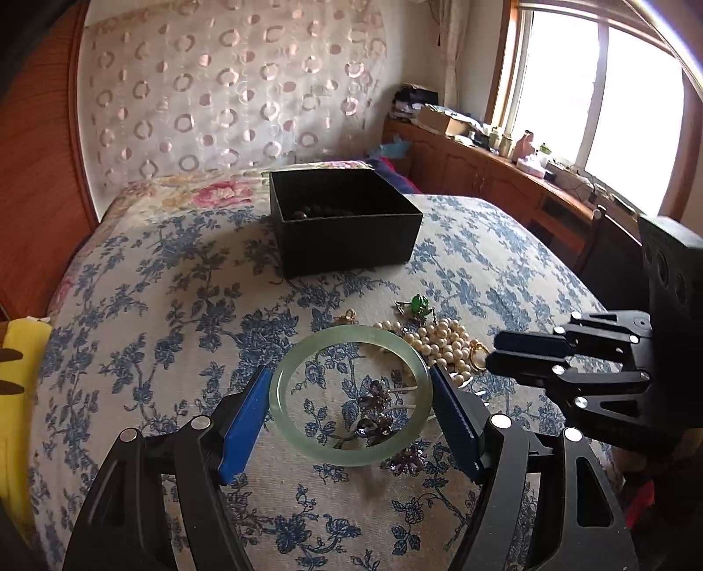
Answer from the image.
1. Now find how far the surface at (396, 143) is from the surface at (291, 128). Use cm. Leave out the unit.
80.2
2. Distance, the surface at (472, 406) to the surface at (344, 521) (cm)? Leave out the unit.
9.6
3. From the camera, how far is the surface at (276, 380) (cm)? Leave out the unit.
11.2
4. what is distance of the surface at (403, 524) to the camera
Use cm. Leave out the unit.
10.7
